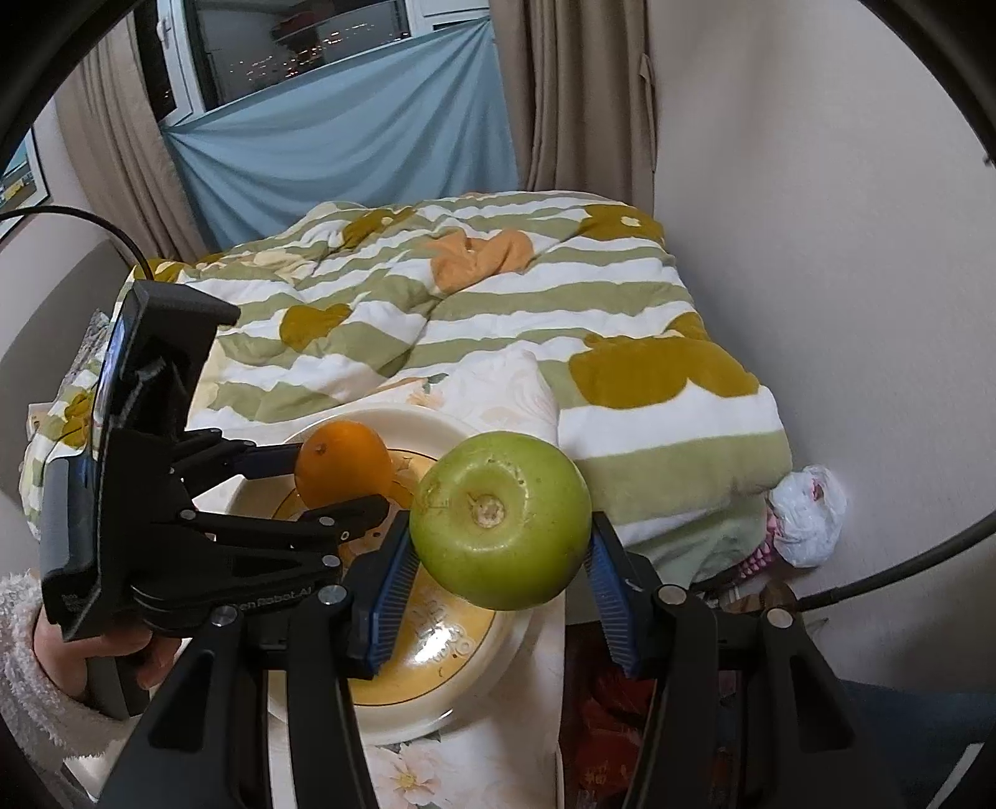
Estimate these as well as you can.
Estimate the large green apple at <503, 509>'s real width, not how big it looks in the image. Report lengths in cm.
The large green apple at <503, 509>: about 4.8 centimeters.
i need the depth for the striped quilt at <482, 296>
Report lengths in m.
That's 0.679 meters.
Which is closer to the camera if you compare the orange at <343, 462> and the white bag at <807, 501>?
It's the orange.
